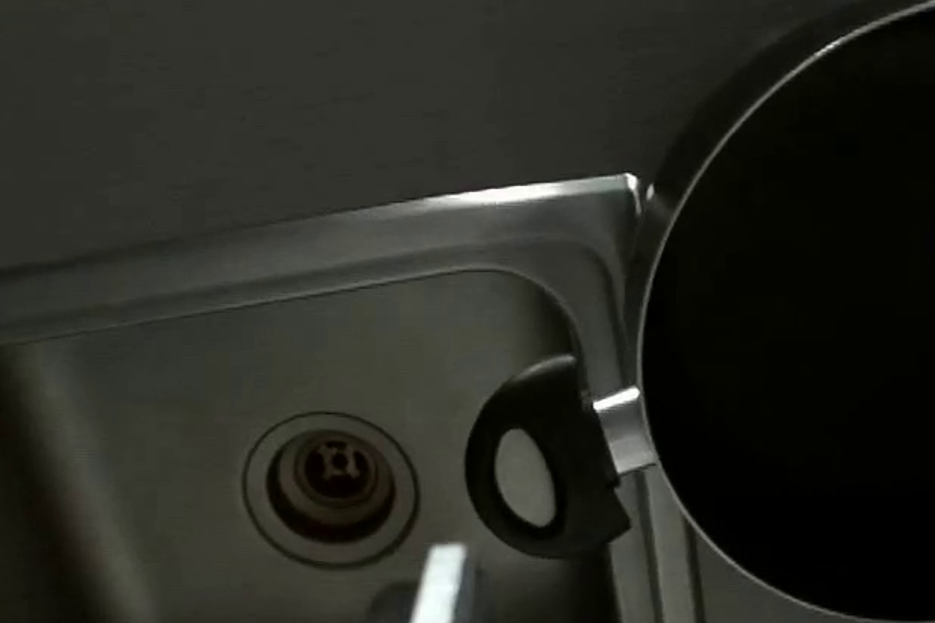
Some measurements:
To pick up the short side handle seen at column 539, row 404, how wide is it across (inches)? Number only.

2.3

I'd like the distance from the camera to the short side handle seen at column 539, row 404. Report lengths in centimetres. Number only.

42.8

